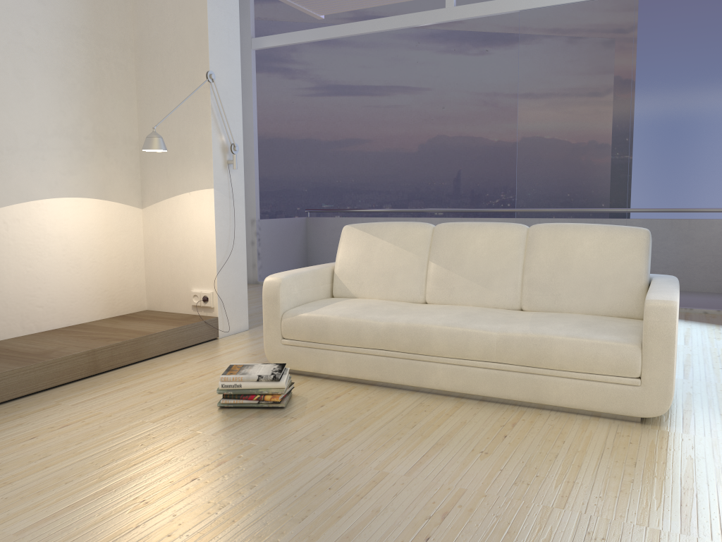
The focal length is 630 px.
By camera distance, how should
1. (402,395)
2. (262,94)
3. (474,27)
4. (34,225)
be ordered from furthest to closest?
(474,27), (262,94), (34,225), (402,395)

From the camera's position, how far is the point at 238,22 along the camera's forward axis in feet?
15.1

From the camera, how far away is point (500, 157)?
11.7m

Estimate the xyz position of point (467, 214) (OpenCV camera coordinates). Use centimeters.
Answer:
(199, -104, 1164)

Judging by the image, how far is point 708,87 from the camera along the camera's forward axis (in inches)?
205

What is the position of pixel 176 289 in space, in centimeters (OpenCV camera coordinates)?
(-139, 14, 470)

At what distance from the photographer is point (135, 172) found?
4.71 meters

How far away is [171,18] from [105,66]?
58 cm

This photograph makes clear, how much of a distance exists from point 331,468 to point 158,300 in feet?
9.51

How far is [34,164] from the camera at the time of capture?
3.98 metres

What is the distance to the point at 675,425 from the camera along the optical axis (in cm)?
275

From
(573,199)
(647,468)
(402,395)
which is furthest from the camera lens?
(573,199)

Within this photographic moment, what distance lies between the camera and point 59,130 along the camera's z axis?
413 cm

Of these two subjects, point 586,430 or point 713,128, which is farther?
point 713,128

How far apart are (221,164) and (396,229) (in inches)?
57.1

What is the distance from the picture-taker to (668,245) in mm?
5481

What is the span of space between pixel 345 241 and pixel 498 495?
7.40ft

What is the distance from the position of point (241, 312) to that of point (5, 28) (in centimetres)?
239

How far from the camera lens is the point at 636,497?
6.85 feet

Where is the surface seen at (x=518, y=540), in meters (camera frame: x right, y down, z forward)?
(0.46, 0.79, 1.84)

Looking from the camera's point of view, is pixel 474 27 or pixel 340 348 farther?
pixel 474 27

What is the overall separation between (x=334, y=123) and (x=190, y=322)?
23.7ft

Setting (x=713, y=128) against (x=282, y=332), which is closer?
(x=282, y=332)
